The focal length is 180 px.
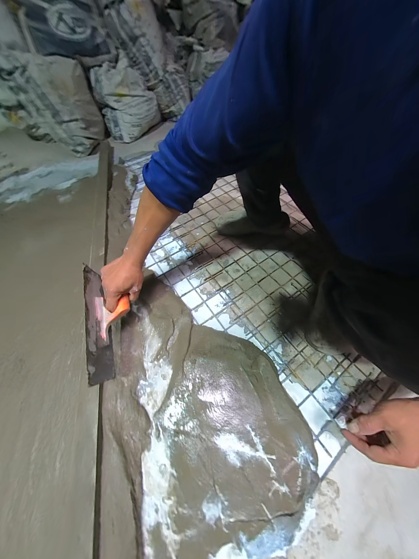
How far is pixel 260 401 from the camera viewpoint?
0.418 metres

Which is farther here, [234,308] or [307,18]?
[234,308]

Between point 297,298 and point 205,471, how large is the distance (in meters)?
0.479

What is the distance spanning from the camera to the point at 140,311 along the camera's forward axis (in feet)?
1.740

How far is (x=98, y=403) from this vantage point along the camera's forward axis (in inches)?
15.27

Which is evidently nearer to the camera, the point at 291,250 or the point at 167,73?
the point at 291,250

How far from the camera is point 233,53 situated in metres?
0.171

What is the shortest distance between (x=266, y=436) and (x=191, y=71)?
6.294ft

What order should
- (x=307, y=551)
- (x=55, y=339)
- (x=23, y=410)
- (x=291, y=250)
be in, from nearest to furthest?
(x=307, y=551), (x=23, y=410), (x=55, y=339), (x=291, y=250)

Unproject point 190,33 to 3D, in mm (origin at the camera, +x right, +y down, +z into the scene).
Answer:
(-119, -1548, 1140)

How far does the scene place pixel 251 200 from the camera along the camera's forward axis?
1.778ft

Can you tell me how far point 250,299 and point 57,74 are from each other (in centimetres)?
142.5

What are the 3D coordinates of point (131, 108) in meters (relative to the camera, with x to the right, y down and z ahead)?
(-0.468, -1.028, 1.087)

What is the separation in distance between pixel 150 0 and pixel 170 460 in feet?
7.020

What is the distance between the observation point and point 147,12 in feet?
3.397

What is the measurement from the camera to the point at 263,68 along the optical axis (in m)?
0.163

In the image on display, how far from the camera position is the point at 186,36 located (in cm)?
115.7

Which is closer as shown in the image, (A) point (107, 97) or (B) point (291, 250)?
(B) point (291, 250)

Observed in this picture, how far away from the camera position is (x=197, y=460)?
0.369m

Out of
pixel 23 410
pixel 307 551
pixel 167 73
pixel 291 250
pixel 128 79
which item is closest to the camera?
pixel 307 551

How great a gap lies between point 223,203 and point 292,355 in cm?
65.7

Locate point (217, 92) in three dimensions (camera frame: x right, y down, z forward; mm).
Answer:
(9, -203, 197)

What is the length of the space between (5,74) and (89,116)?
0.326 m
